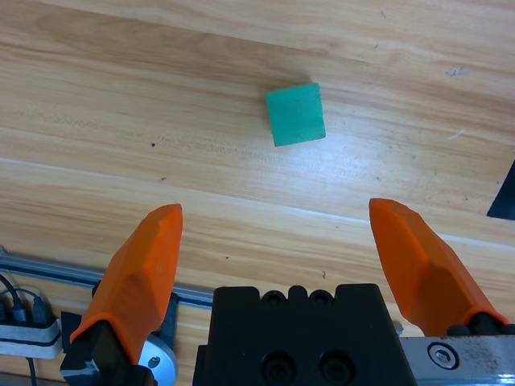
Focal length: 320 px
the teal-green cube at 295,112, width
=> Best guess: 4.0 centimeters.
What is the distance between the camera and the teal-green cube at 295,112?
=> It's 23.8 centimeters away.
